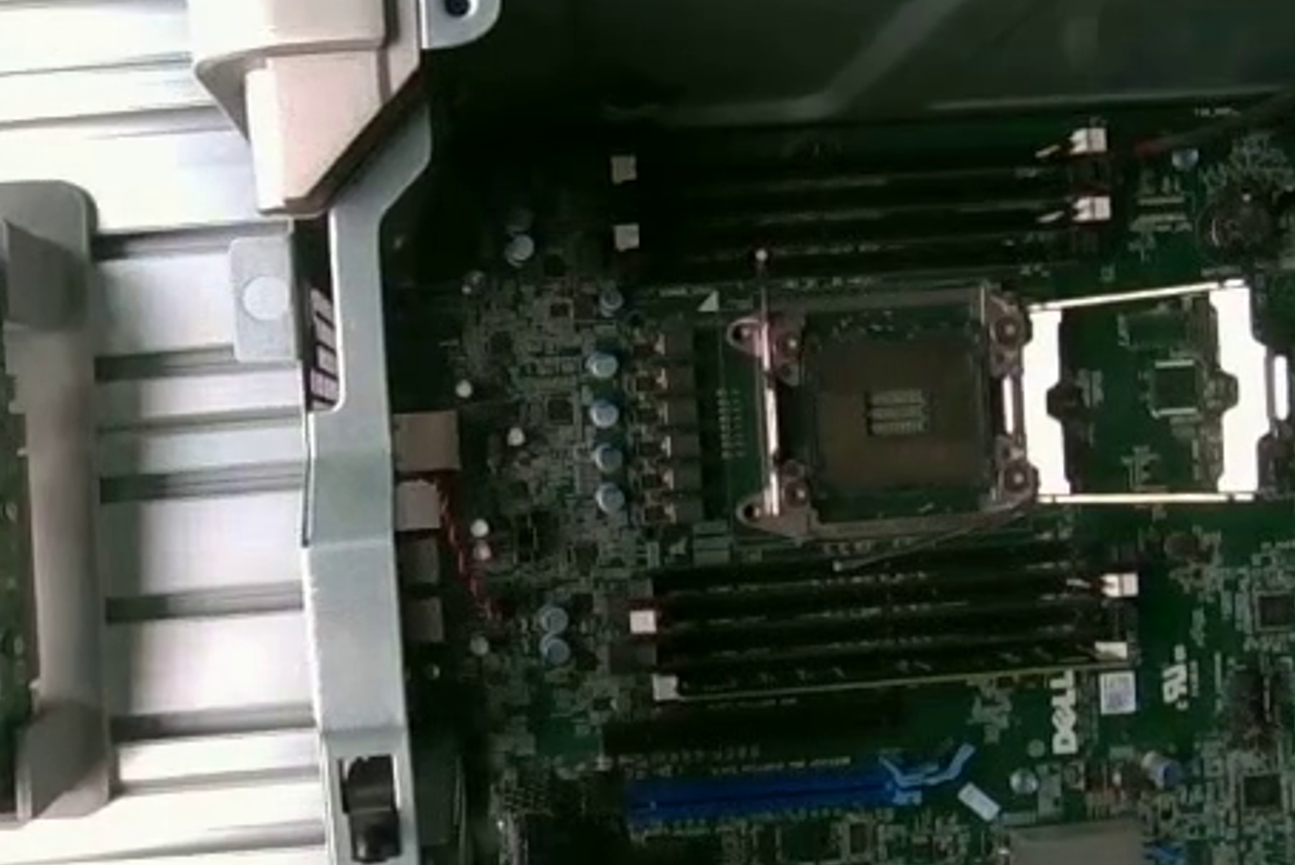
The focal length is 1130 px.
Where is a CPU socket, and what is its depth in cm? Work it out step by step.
Pixel: (888, 401)
Endpoints: (757, 420), (1019, 406)
Size in pixels = √((1019 - 757)² + (420 - 406)²) = 262 px
Real size ≈ 8.3 cm
Distance = focal length · real size / size in pixels = 1130 · 8.3 / 262 = 35.8 cm
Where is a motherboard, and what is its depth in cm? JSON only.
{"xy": [868, 481], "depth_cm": 35.2}
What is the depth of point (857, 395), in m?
0.352
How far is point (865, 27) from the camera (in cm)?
26.5
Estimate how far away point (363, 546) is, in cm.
20.2
